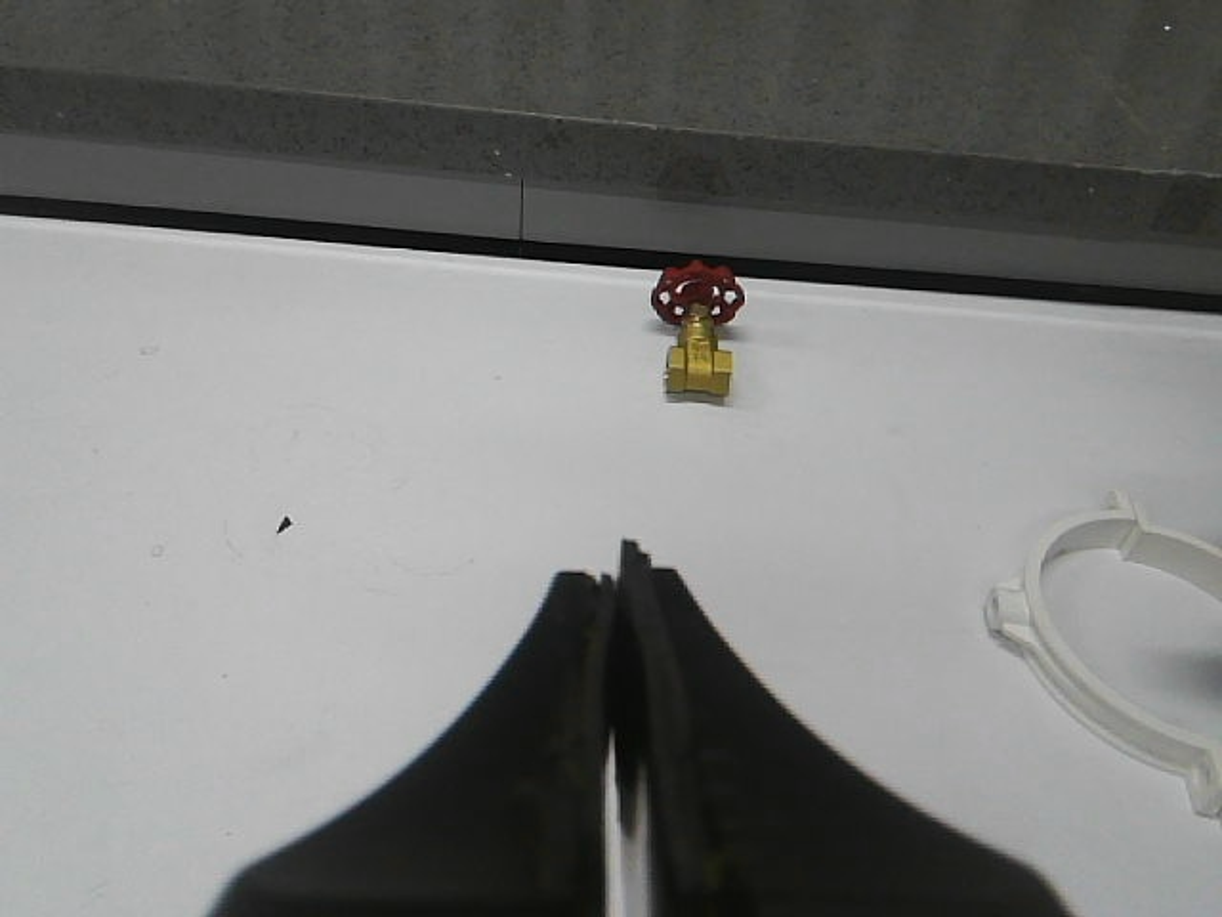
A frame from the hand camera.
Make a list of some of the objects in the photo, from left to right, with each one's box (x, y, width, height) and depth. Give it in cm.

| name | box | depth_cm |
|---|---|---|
| brass valve | [651, 260, 94, 137] | 52.6 |
| white plastic ring | [985, 491, 237, 327] | 39.8 |

